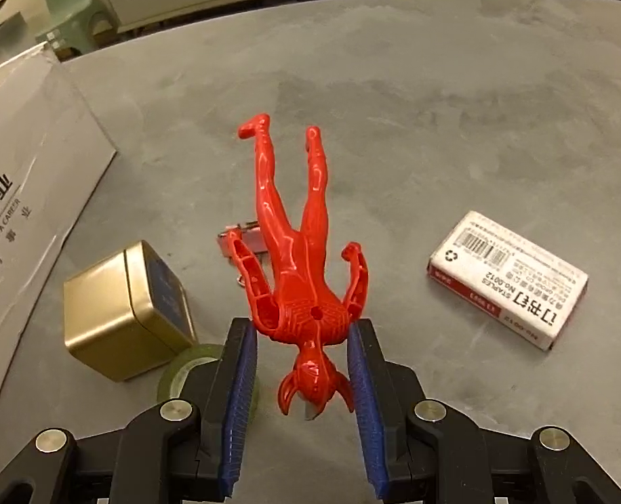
(1) Where along the depth axis is the spot at pixel (561, 223), counting from the camera?
Solution: 7.5 inches.
(2) What's the distance to the spot at pixel (417, 203) from the camera position?
Solution: 8.8 inches.
(3) Give me the depth of the spot at pixel (11, 431).
Solution: 7.7 inches.
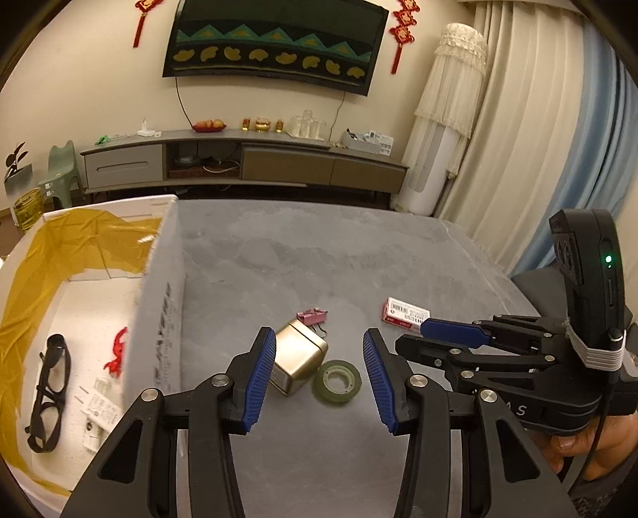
(4) Where along the depth axis is the spot at pixel (381, 89), counting from the camera?
Solution: 54.6 inches.
(5) What's the distance to the spot at pixel (185, 130) from the camera position?
Solution: 46.8 inches.
(6) Give me the depth of the spot at pixel (396, 168).
Solution: 58.9 inches.
